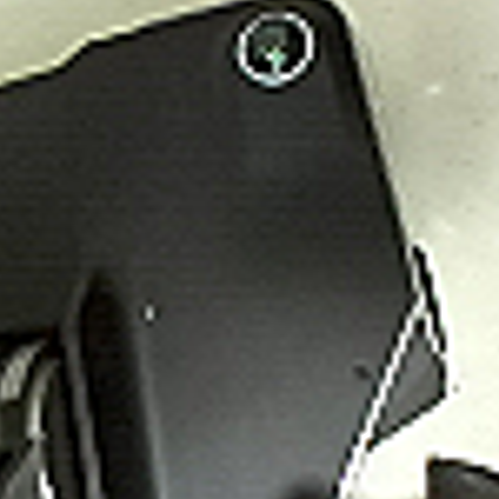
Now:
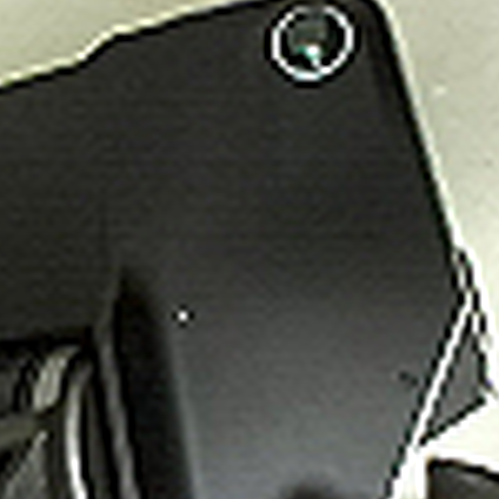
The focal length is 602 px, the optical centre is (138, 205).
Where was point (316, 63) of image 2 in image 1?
[276, 69]
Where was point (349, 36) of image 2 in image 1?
[309, 43]
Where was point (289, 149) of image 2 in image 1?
[253, 153]
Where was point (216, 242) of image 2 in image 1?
[182, 243]
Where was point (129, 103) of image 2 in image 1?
[101, 107]
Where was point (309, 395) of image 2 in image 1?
[268, 392]
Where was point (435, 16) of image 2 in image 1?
[416, 17]
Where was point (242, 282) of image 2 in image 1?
[206, 282]
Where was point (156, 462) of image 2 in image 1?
[118, 455]
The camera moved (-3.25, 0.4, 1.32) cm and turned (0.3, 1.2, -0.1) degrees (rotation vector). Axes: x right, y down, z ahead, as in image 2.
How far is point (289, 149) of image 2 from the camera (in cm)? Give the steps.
Match in image 1: (253, 153)
Lens distortion: small
Corrected for the turn = (253, 153) rotated by (-0.3, -1.2, 0.1) degrees = (240, 157)
Shift in x = 240 - 289 = -49 px
Pixels from centre = 240 - 138 = 102 px
Depth = (focal length * move right - pixels from centre * move ahead) / shift = (602 * (-3.25) - 102 * 1.32) / (-49) = (-1956.5 - 134.64) / (-49) = -2091.14 / (-49) = 42.7 cm
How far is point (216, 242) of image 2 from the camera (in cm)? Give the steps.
Match in image 1: (182, 243)
Lens distortion: small
Corrected for the turn = (182, 243) rotated by (-0.3, -1.2, 0.1) degrees = (169, 246)
Shift in x = 169 - 216 = -47 px
Pixels from centre = 169 - 138 = 31 px
Depth = (focal length * move right - pixels from centre * move ahead) / shift = (602 * (-3.25) - 31 * 1.32) / (-47) = (-1956.5 - 40.92) / (-47) = -1997.42 / (-47) = 42.5 cm
